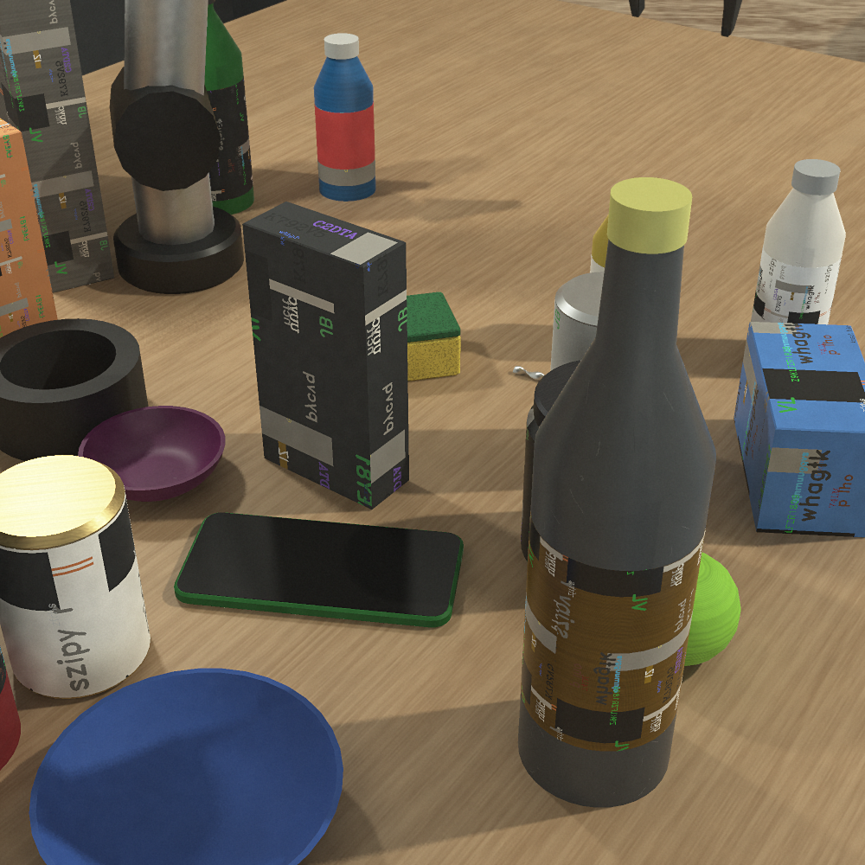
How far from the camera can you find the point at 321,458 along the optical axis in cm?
81.0

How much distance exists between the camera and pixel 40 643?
0.647 meters

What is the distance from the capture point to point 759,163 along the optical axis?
4.082 ft

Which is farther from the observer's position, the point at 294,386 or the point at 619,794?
the point at 294,386

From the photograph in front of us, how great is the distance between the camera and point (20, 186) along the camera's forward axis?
0.885 metres

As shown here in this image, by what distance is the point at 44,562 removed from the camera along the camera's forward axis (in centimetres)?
61.6

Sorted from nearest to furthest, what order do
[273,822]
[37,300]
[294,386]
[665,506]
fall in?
[665,506] → [273,822] → [294,386] → [37,300]

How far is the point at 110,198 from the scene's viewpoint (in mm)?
1181

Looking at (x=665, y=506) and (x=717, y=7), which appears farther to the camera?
(x=717, y=7)

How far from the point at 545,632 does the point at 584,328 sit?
24.6 cm

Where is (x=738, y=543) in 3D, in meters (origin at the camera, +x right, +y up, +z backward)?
(0.185, -0.067, -0.778)

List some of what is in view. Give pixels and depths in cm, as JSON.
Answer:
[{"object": "box", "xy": [330, 349], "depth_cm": 75.6}, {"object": "bowl", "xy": [189, 775], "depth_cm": 62.8}]

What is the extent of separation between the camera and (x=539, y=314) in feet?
3.299

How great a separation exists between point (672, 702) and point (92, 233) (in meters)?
0.640

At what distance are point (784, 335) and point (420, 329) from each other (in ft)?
0.817

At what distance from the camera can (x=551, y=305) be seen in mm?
1017

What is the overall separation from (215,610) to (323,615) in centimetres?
6.2

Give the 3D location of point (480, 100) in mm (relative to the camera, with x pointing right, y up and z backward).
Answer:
(52, 357, -1383)
